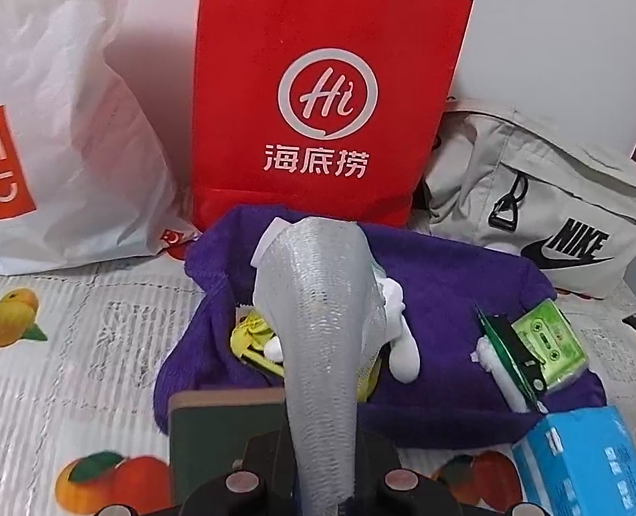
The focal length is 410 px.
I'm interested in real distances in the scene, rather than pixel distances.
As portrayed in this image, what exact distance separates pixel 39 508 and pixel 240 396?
0.157 metres

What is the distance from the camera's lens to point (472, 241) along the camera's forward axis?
0.425 metres

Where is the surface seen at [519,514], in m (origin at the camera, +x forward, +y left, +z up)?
(0.059, -0.038, -0.047)

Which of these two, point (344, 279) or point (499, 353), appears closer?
point (344, 279)

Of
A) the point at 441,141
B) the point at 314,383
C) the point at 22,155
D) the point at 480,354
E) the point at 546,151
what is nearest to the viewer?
the point at 314,383

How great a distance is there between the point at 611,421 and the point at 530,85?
0.439m

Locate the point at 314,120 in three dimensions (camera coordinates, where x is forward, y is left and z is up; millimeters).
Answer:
(347, 3, 121)

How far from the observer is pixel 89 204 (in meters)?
0.280

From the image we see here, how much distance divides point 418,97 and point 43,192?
0.319 m

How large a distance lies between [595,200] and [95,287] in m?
0.533

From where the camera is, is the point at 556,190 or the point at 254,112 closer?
the point at 254,112

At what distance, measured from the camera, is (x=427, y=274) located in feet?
1.359

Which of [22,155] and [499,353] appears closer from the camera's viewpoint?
[22,155]

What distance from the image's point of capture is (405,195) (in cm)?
41.6

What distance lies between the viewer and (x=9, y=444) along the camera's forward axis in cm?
19.9

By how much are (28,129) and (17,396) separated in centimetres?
18.8

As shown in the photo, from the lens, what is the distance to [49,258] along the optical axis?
0.296 meters

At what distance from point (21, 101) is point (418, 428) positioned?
34.1 cm

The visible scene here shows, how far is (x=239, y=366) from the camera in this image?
273 millimetres

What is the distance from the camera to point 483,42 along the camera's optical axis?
432 mm

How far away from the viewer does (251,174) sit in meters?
0.375

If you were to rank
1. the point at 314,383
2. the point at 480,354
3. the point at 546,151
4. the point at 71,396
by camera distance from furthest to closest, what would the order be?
1. the point at 546,151
2. the point at 480,354
3. the point at 71,396
4. the point at 314,383

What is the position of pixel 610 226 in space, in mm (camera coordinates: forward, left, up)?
(410, -355, 47)
